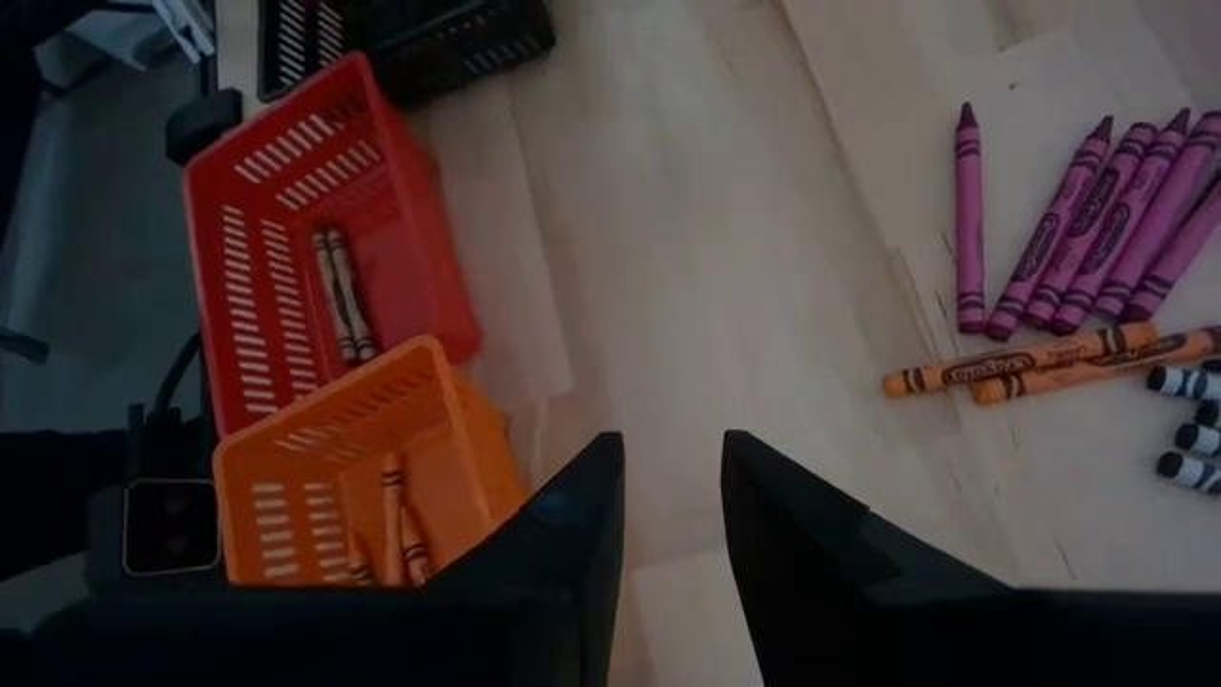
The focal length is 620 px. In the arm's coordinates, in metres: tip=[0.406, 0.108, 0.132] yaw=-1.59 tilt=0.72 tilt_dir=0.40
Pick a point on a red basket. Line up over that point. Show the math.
Red basket: pixel (302, 233)
Spot straight below the gripper: (766, 494)
Error right in the image ≈ -0.237 m
Error up in the image ≈ 0.140 m
Image right, in the arm's axes = (cos(yaw), sin(yaw)) = (cos(-1.59), sin(-1.59)) = (-0.019, -1.000)
Image up, in the arm's axes = (-sin(yaw), cos(yaw)) = (1.000, -0.019)
Move = error right * image right + error up * image up = -0.237 * (-0.019, -1.000) + 0.140 * (1.000, -0.019) = (0.145, 0.234) m
New position = tip + move = (0.406, 0.108) + (0.145, 0.234) = (0.551, 0.342) m
Distance to move = sqrt(0.145^2 + 0.234^2) = 0.275 m
Lined up before the move (within 0.02 m)? 0.275 >= 0.02, so no
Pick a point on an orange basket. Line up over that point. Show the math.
Orange basket: pixel (365, 479)
Spot straight below the gripper: (766, 494)
Error right in the image ≈ -0.180 m
Error up in the image ≈ 0.009 m
Image right, in the arm's axes = (cos(yaw), sin(yaw)) = (cos(-1.59), sin(-1.59)) = (-0.019, -1.000)
Image up, in the arm's axes = (-sin(yaw), cos(yaw)) = (1.000, -0.019)
Move = error right * image right + error up * image up = -0.180 * (-0.019, -1.000) + 0.009 * (1.000, -0.019) = (0.012, 0.180) m
New position = tip + move = (0.406, 0.108) + (0.012, 0.180) = (0.418, 0.288) m
Distance to move = sqrt(0.012^2 + 0.180^2) = 0.180 m
Lined up before the move (within 0.02 m)? 0.180 >= 0.02, so no
